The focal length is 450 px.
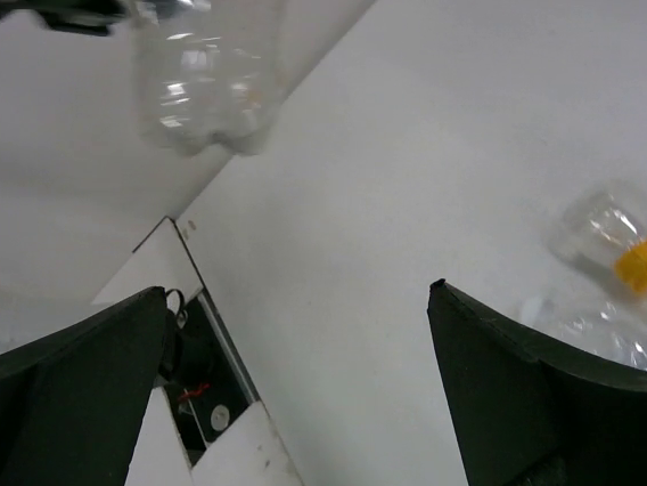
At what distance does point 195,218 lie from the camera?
0.75 meters

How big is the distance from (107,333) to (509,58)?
21.89 inches

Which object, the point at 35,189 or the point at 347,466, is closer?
the point at 347,466

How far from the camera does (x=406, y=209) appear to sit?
20.66 inches

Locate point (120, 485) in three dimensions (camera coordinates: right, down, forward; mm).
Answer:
(-52, 61, 113)

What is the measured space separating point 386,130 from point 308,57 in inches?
9.49

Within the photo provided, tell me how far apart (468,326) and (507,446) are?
2.9cm

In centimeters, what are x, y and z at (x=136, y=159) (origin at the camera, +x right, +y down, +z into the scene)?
(-29.6, -13.2, 70.0)

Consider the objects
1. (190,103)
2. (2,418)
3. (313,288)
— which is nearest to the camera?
(2,418)

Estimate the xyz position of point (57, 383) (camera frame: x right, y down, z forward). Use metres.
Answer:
(-0.051, 0.027, 0.085)

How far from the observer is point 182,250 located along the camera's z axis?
72.6 cm

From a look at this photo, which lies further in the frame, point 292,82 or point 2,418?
point 292,82

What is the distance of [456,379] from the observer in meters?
0.12

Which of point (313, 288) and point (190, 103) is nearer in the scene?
point (190, 103)

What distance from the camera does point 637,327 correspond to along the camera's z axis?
0.36 metres

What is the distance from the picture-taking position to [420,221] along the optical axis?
50.7cm

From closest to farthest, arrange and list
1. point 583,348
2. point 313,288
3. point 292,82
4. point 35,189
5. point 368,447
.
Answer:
point 583,348 → point 368,447 → point 313,288 → point 35,189 → point 292,82

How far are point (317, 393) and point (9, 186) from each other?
20.87 inches

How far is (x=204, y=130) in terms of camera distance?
17.1cm

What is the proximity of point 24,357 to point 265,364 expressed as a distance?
0.48m

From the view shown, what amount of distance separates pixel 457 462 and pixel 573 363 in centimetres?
36.0

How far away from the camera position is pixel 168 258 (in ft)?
2.42

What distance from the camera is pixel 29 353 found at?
9.0 cm
